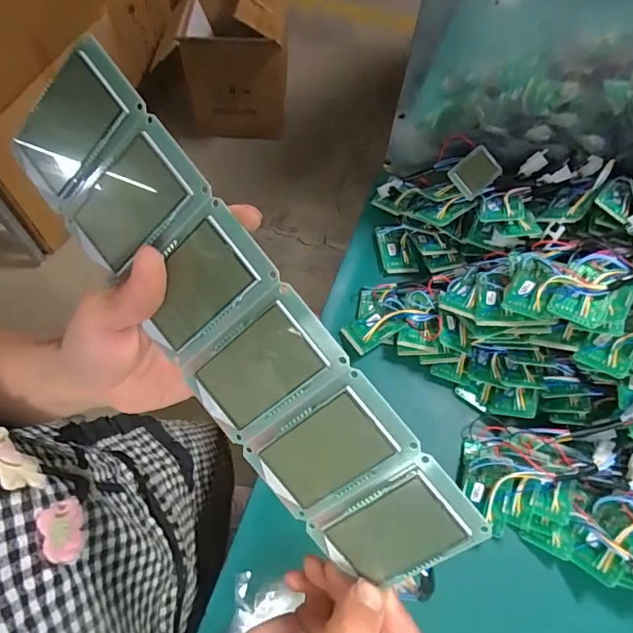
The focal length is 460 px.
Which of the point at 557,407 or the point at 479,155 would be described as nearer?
the point at 557,407

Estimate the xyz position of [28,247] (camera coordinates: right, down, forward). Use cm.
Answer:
(-100.2, -24.0, 154.9)

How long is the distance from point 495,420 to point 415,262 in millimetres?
233

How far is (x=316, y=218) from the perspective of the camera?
150.5 centimetres

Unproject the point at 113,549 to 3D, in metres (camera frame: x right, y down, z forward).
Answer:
(-0.144, 0.165, 0.321)

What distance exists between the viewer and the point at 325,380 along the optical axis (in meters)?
0.204

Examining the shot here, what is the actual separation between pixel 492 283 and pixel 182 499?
0.446 m

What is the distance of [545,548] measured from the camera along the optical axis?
1.617ft

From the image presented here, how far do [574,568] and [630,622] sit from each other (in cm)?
7.0

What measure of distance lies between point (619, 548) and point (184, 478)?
477 millimetres

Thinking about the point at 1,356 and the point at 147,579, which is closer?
the point at 1,356

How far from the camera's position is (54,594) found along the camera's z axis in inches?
10.01

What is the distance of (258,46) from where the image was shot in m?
1.535

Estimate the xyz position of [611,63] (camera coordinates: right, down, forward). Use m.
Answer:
(0.439, -0.377, 0.689)

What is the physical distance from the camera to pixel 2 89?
1.192 metres

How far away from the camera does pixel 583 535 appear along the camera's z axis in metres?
0.491

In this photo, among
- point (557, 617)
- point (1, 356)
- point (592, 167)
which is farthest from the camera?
point (592, 167)

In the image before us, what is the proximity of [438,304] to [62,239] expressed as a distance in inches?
55.10

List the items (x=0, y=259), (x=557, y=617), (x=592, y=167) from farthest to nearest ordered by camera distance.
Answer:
(x=0, y=259)
(x=592, y=167)
(x=557, y=617)

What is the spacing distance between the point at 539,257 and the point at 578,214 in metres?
0.092

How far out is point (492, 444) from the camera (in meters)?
0.533

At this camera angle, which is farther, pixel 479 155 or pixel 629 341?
pixel 479 155

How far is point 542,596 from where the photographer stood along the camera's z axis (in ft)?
1.621
